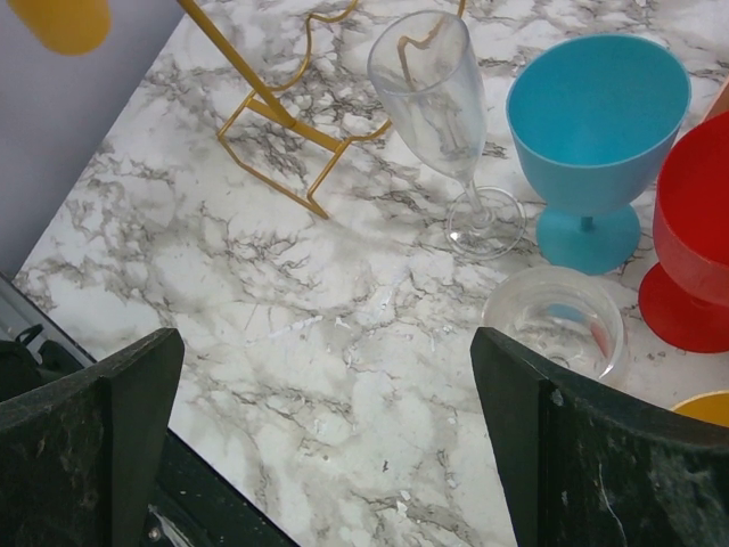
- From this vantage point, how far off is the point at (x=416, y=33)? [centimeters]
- 26.2 cm.
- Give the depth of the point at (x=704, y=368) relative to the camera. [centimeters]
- 34.0 cm.
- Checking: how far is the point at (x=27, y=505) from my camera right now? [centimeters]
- 7.5 cm.
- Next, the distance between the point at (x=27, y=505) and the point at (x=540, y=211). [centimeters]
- 40.9 cm.
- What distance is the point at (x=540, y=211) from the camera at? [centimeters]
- 42.1 cm.
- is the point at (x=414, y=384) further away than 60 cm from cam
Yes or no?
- No.
